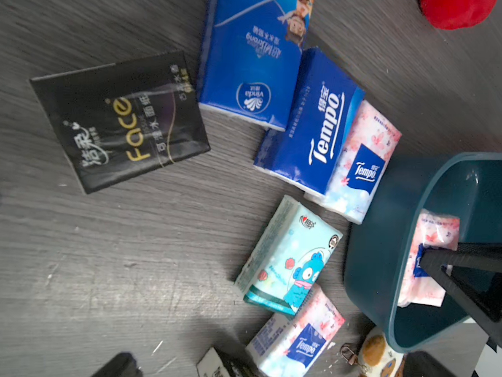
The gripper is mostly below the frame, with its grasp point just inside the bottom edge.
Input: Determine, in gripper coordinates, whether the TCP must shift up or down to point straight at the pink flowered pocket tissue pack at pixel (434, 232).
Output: down
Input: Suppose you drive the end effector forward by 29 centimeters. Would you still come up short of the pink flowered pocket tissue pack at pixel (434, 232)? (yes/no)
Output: no
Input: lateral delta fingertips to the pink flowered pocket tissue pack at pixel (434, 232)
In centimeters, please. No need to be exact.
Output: right: 13 centimeters
